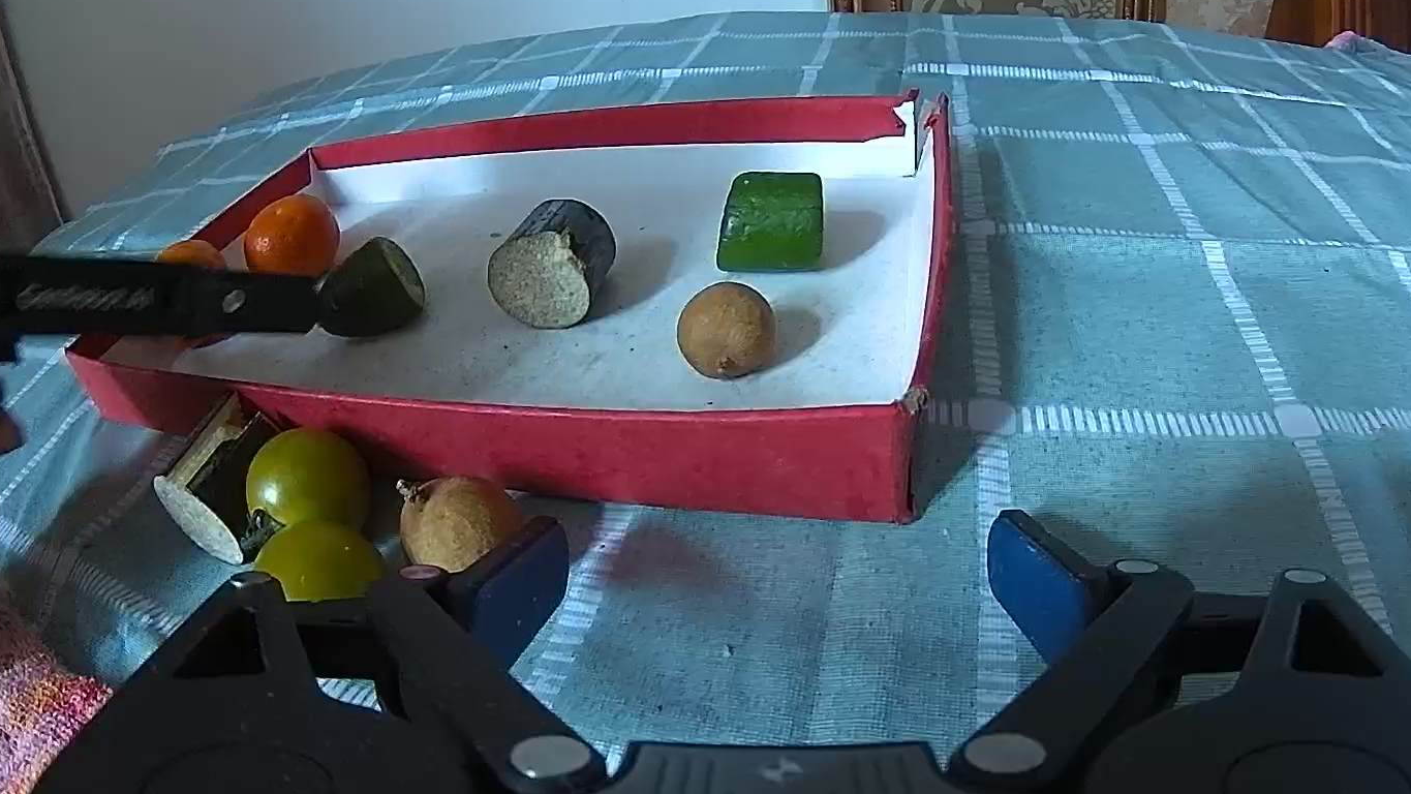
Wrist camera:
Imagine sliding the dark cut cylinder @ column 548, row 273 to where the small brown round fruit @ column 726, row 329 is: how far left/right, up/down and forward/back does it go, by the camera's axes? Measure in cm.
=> Right by 5.6 cm / down by 1.8 cm / back by 2.5 cm.
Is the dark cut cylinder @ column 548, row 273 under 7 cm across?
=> Yes.
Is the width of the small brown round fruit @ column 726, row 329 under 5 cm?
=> Yes.
